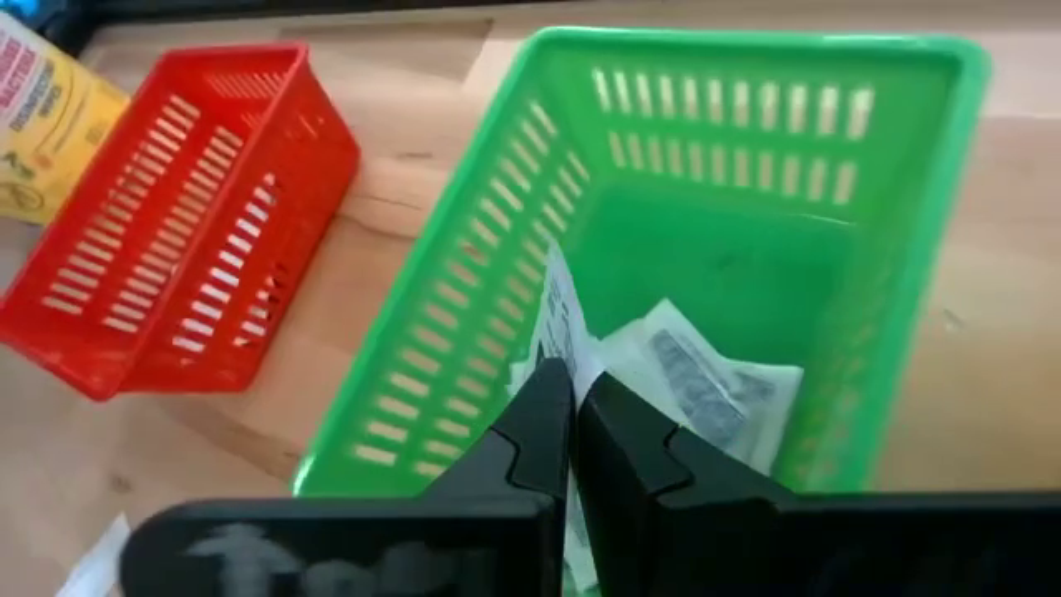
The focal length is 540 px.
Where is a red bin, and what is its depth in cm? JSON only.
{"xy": [138, 281], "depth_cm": 26.7}
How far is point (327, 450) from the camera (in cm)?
13.4
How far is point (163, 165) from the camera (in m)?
0.269
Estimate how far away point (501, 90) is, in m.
0.156
